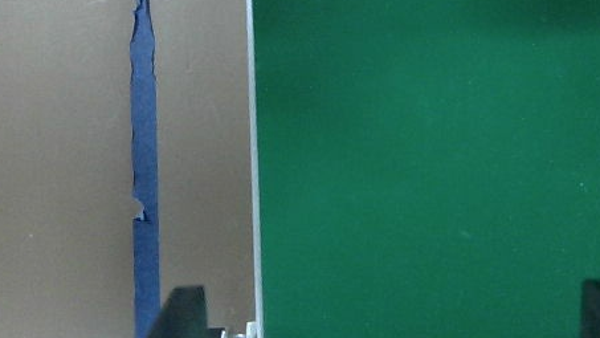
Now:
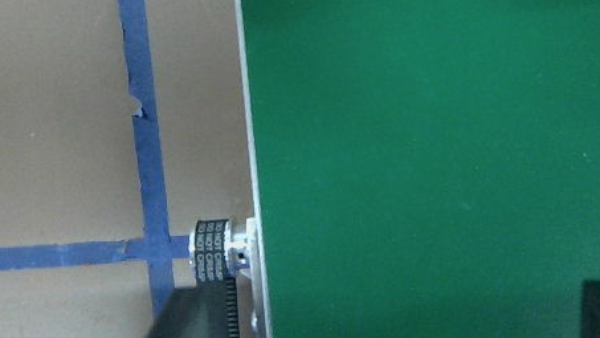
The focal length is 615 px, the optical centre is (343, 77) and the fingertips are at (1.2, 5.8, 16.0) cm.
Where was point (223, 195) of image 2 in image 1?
[219, 305]
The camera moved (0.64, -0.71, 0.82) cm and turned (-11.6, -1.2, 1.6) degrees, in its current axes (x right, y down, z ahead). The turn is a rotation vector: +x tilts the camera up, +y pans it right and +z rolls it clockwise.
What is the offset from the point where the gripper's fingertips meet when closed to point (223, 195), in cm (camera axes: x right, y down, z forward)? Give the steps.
Same point in image 1: (219, 305)
Lens distortion: small
With the camera's turn undone = (219, 305) rotated by (11.6, 1.2, -1.6) degrees = (243, 174)
Disparity in y = 174 - 195 = -21 px
Pixels from centre = 174 - 77 = 97 px
Depth = (focal length * move down - pixels from centre * move ahead) / disparity = (615 * (-0.71) - 97 * 0.82) / (-21) = (-436.65 - 79.54) / (-21) = -516.19 / (-21) = 24.6 cm
Right of the camera = (x - centre x) * depth / focal length = (223 - 343) * 24.6 / 615 = -4.8 cm
Down from the camera = (y - centre y) * depth / focal length = (195 - 77) * 24.6 / 615 = 4.7 cm
Offset = (right, down, depth) - fingertips = (-4.8, 4.7, 24.6) - (1.2, 5.8, 16.0) = (-6.0, -1.1, 8.6) cm
Would the fingertips close on that exact spot? no
